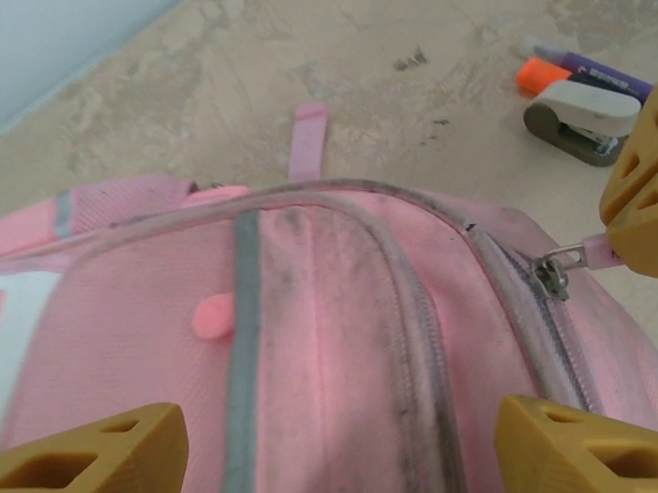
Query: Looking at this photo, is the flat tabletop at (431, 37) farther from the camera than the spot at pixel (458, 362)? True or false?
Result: true
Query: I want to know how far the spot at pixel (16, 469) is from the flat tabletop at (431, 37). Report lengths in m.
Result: 0.41 m
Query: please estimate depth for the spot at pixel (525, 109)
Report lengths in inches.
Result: 13 in
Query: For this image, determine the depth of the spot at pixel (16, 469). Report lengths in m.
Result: 0.07 m
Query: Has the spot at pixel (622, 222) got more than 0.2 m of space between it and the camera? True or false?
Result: false
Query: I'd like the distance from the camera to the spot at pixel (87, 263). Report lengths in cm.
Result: 19 cm
